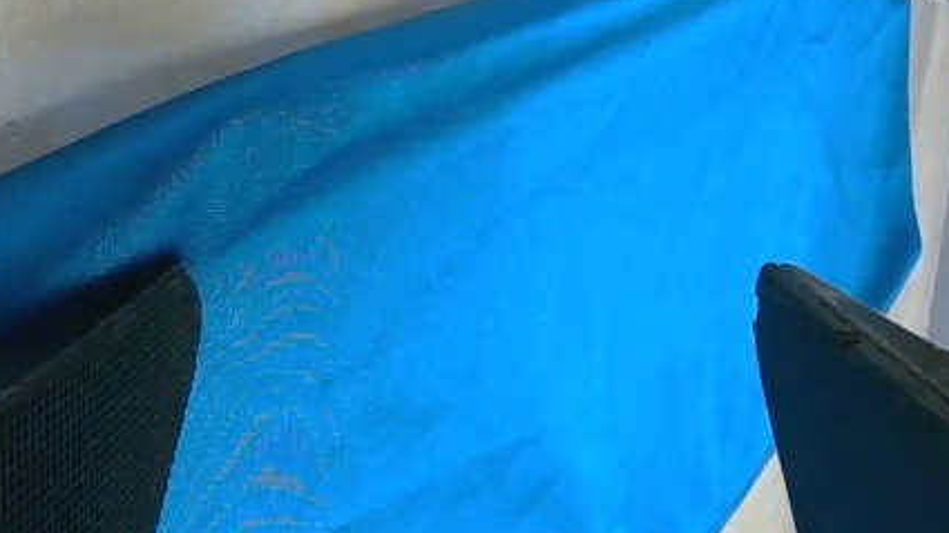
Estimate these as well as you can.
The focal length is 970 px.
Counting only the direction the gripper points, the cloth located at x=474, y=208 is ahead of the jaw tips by 5cm.
